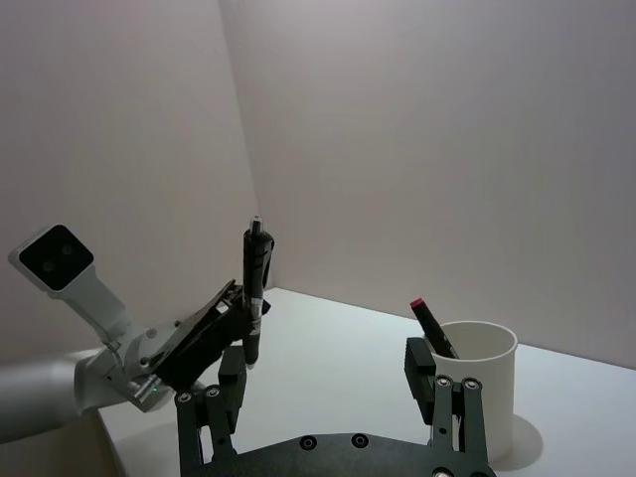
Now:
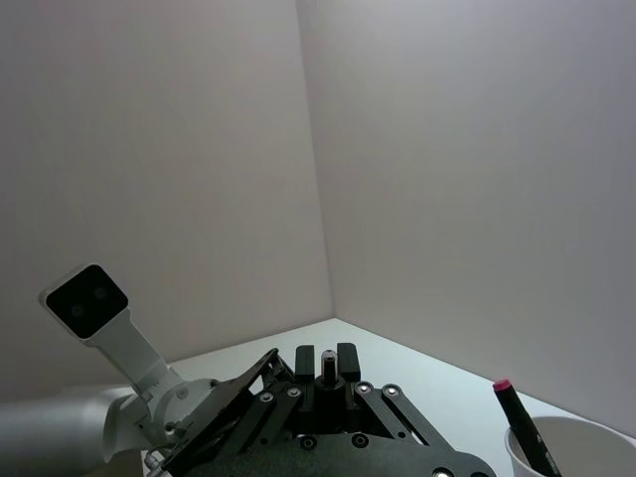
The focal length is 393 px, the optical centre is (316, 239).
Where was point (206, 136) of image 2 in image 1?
[134, 117]
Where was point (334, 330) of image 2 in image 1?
[276, 297]
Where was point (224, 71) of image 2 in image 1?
[147, 50]
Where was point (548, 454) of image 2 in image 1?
[451, 348]
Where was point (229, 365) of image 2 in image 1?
hidden
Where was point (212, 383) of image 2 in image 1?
[176, 323]
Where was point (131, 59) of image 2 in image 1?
[46, 37]
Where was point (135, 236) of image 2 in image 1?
[68, 220]
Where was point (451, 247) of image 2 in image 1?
[375, 208]
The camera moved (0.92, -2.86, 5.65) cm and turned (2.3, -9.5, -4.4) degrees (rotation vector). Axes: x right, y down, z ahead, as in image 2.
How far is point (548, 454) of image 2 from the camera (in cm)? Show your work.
In image 1: (451, 348)
Lens distortion: small
Without the rotation = (451, 348) rotated by (-2.3, 9.5, 4.4) degrees = (521, 388)
Parallax in y = 388 − 454 = -66 px
Pixels from centre = 388 − 239 = 149 px
Depth = (focal length × move down − pixels from centre × move ahead) / parallax = (393 × (-2.86) − 149 × 5.65) / (-66) = (-1123.98 − 841.85) / (-66) = -1965.83 / (-66) = 29.8 cm
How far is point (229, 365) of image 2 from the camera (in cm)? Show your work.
In image 1: hidden, so can't triangulate
Estimated depth ≈ 78.0 cm
